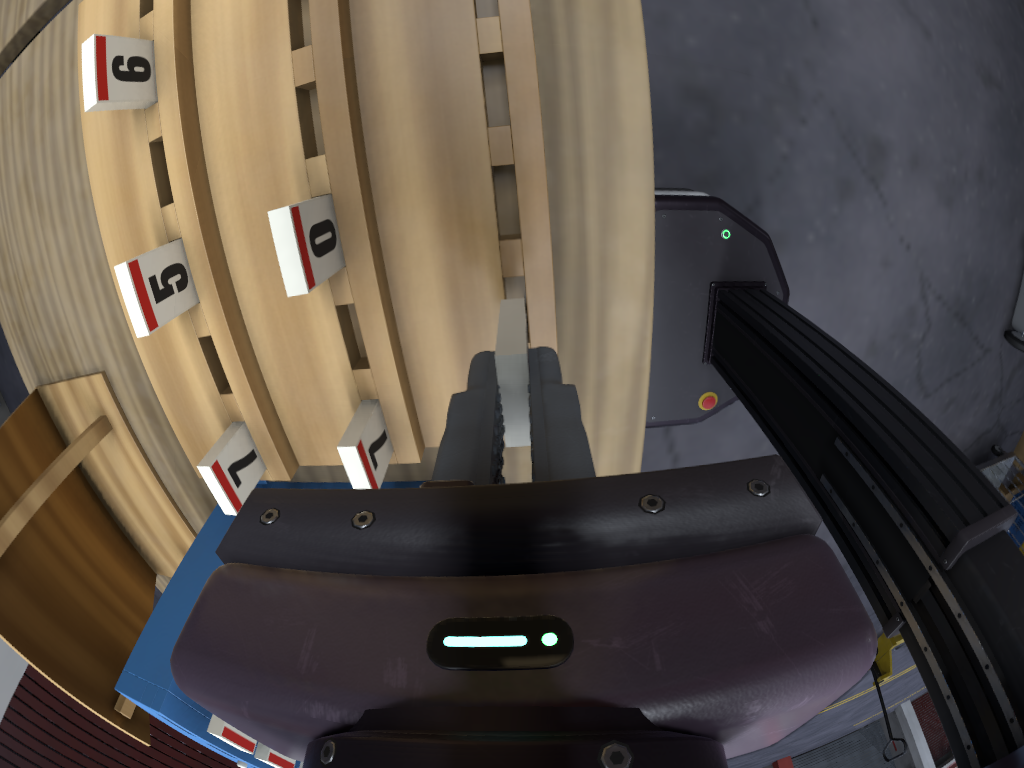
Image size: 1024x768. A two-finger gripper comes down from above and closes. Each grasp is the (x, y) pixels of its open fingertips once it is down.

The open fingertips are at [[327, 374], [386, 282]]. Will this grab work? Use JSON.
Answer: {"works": false, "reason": "misses"}

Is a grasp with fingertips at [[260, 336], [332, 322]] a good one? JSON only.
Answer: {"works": false, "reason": "misses"}

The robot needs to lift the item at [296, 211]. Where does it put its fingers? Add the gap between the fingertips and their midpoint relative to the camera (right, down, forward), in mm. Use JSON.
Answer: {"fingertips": [[313, 300], [336, 168]], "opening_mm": 63, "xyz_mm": [-85, -66, 175]}

